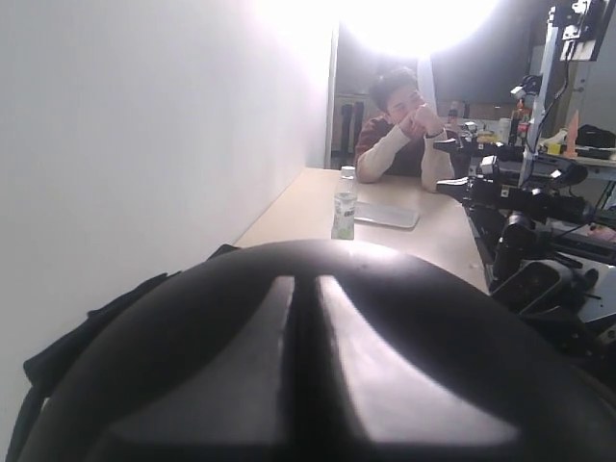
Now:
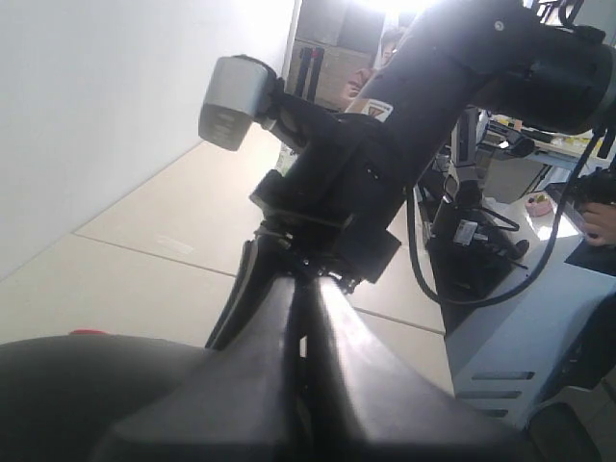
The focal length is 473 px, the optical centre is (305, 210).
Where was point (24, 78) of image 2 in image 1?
[124, 204]
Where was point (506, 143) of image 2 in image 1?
[558, 172]
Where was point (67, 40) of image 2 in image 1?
[152, 165]
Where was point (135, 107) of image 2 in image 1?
[207, 202]
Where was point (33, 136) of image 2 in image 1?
[133, 247]
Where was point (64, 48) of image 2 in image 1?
[150, 172]
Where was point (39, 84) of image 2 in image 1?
[135, 205]
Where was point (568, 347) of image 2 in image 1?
out of view
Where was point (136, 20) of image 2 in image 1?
[200, 133]
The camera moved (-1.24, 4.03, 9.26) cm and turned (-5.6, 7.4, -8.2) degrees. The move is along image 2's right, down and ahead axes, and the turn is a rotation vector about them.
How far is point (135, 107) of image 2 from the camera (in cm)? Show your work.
In image 1: (207, 202)
Lens distortion: small
With the camera's turn undone = (207, 202) rotated by (5.6, -7.4, 8.2) degrees = (146, 135)
Disparity in y = 135 - 107 = 28 px
Pixels from centre = 135 - 210 = -75 px
Depth = (focal length × move down - pixels from centre × move ahead) / disparity = (473 × 4.03 - (-75) × 9.26) / 28 = (1906.19 - (-694.5)) / 28 = 2600.69 / 28 = 92.9 cm
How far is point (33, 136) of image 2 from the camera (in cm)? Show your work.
In image 1: (133, 247)
Lens distortion: small
With the camera's turn undone = (133, 247) rotated by (5.6, -7.4, 8.2) degrees = (60, 171)
Disparity in y = 171 - 136 = 35 px
Pixels from centre = 171 - 210 = -39 px
Depth = (focal length × move down - pixels from centre × move ahead) / disparity = (473 × 4.03 - (-39) × 9.26) / 35 = (1906.19 - (-361.14)) / 35 = 2267.33 / 35 = 64.8 cm
